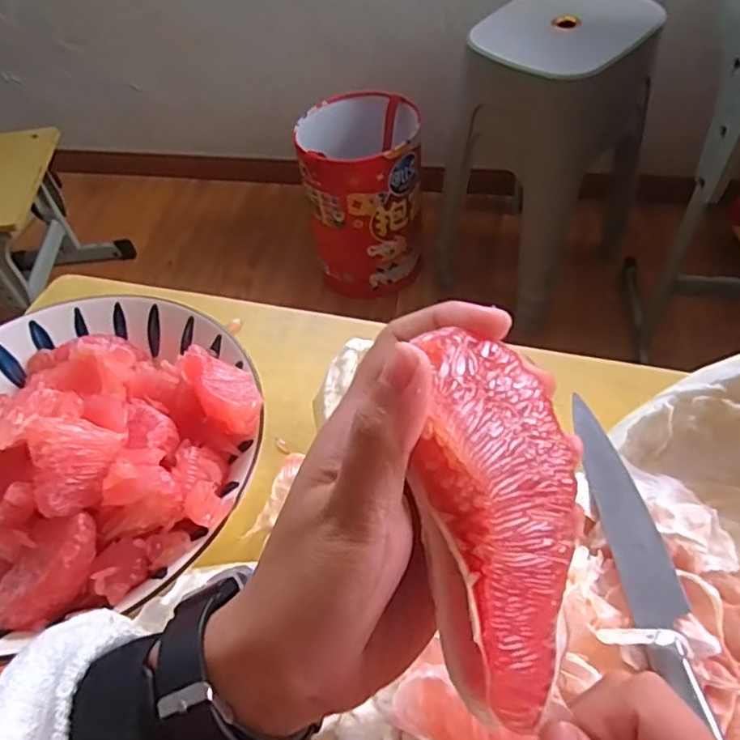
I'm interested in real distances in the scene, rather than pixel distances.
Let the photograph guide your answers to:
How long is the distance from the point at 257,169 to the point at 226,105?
0.596 ft

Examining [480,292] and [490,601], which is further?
[480,292]

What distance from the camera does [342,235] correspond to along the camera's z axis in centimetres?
133.9

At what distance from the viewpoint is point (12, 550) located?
28.2cm

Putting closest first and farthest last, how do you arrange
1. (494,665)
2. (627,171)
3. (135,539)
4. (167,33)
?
1. (494,665)
2. (135,539)
3. (627,171)
4. (167,33)

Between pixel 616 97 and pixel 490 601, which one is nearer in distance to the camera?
pixel 490 601

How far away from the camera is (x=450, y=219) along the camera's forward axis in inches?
51.72

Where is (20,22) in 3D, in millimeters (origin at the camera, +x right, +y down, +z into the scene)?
(-841, -837, 1499)

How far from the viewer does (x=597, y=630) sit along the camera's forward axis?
0.867 ft

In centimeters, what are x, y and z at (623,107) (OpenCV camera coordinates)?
(44.7, -46.3, 109.7)

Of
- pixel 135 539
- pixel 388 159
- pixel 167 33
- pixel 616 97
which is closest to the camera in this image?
pixel 135 539

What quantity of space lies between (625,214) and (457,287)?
39.4 centimetres

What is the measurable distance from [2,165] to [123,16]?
508mm

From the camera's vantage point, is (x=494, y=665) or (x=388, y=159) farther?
(x=388, y=159)

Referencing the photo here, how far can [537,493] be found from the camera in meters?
0.183

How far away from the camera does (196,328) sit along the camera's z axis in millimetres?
368

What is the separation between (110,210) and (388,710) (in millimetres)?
1699

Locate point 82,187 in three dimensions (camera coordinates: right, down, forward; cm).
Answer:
(-80.3, -51.1, 174.2)

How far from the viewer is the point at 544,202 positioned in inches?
44.74

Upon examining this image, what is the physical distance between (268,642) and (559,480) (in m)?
0.097

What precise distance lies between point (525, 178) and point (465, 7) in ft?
1.699

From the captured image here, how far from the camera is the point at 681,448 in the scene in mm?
311

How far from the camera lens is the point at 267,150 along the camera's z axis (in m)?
1.703
